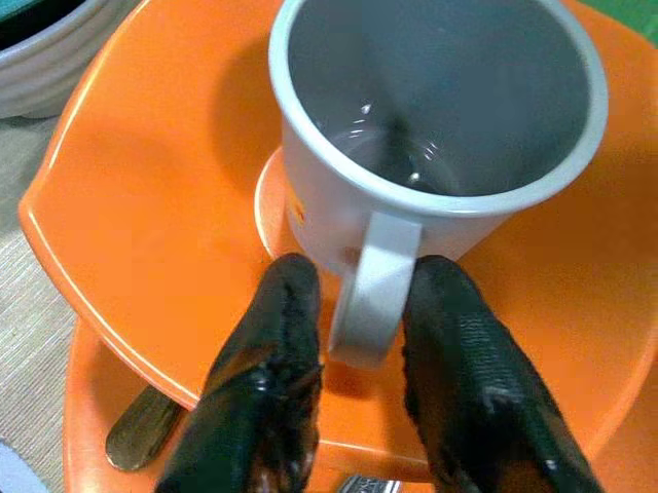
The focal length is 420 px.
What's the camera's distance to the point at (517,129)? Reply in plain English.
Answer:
Somewhere near 4.9 in.
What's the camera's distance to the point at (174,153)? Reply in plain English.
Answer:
Somewhere near 5.7 in.
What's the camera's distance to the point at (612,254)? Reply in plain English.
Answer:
Somewhere near 4.8 in.
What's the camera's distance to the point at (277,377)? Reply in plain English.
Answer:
Somewhere near 2.5 in.
